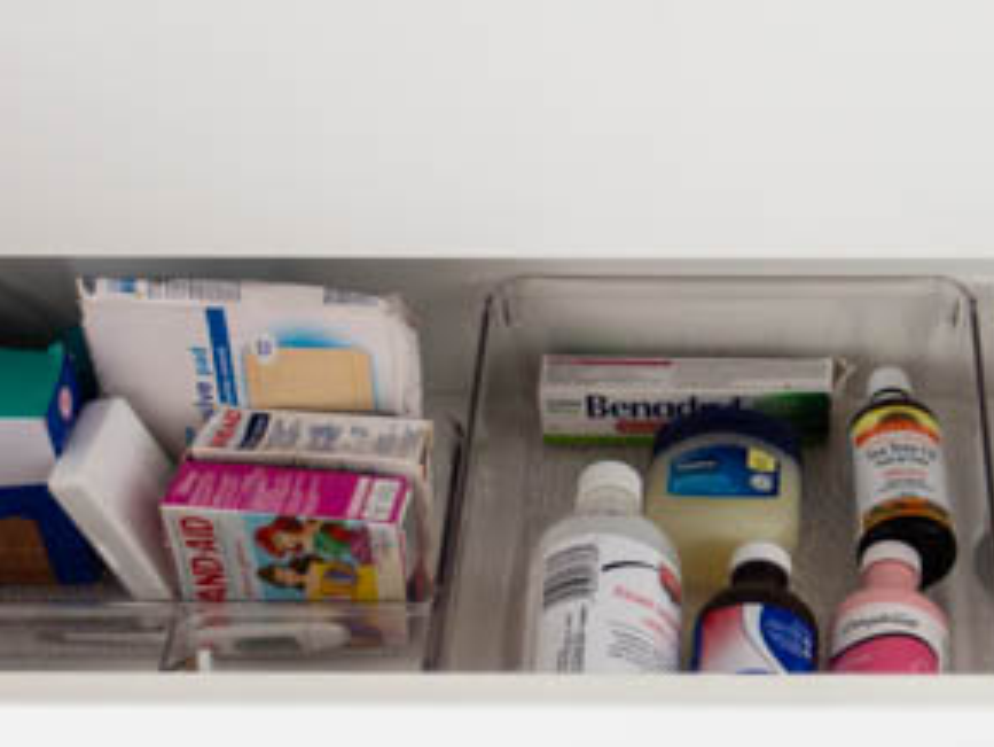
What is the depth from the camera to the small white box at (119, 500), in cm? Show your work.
Edges: (64, 446), (176, 596)
Real size across the line of sight: about 9.3 cm
Apparent size = sqrt((176 - 64)^2 + (596 - 446)^2) = 187 px
Focal length: about 1830 px
Depth = focal length * real size / apparent size = 1830 * 9.3 / 187 = 91.0 cm
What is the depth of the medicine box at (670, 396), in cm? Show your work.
Edges: (536, 396), (835, 396)
Real size across the line of sight: about 16.5 cm
Apparent size = 835 - 536 = 299 px
Depth = focal length * real size / apparent size = 1830 * 16.5 / 299 = 101.0 cm
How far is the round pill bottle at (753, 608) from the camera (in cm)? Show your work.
Edges: (690, 632), (819, 632)
Real size across the line of sight: about 6.3 cm
Apparent size = 819 - 690 = 129 px
Depth = focal length * real size / apparent size = 1830 * 6.3 / 129 = 89.4 cm
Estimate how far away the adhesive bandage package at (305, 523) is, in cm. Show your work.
Edges: (164, 535), (420, 535)
Real size across the line of sight: about 12.5 cm
Apparent size = 420 - 164 = 256 px
Depth = focal length * real size / apparent size = 1830 * 12.5 / 256 = 89.4 cm
